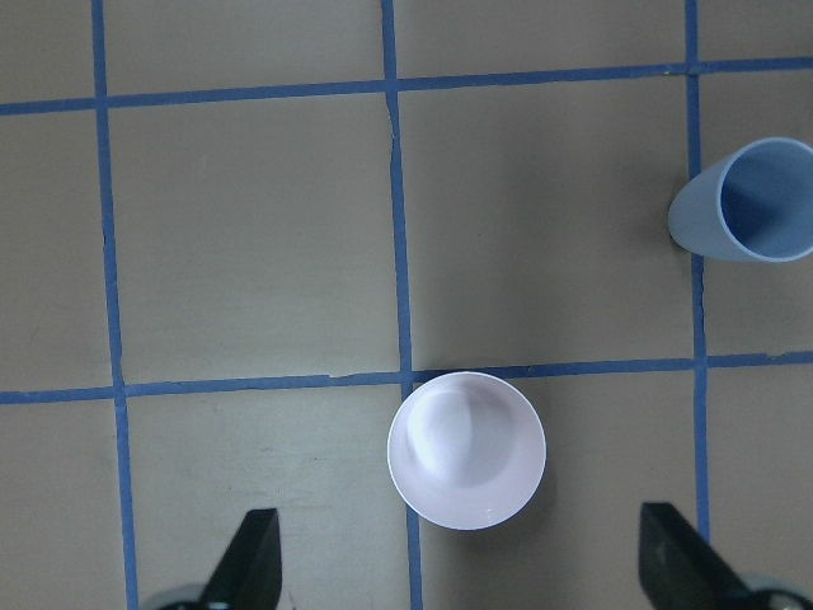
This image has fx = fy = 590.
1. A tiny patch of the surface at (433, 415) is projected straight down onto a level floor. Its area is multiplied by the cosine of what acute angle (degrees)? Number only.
6
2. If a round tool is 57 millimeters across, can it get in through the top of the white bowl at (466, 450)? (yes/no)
yes
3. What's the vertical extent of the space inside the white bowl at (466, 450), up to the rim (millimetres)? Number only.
41
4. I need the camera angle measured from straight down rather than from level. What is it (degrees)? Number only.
2
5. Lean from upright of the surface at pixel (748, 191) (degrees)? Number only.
11
